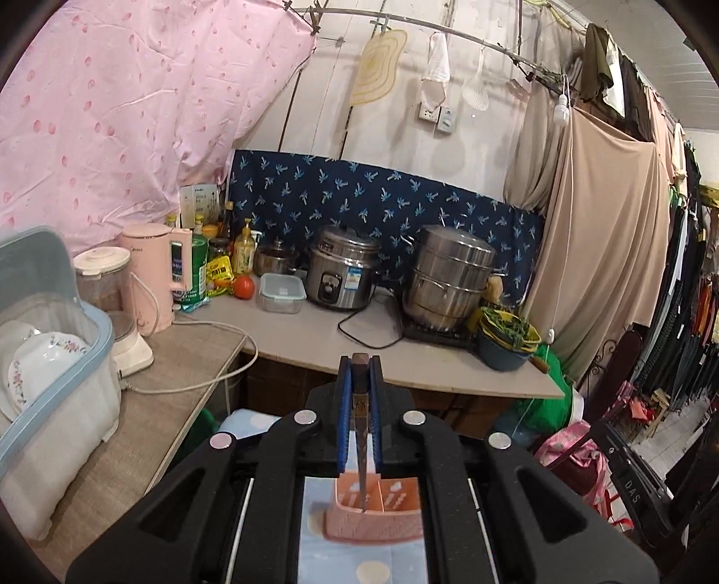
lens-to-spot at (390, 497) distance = 0.329 metres
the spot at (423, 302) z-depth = 0.888 metres
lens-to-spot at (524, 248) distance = 1.084 metres
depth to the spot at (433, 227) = 0.888 metres
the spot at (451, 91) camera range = 1.006 metres
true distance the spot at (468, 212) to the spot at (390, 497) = 1.101 metres
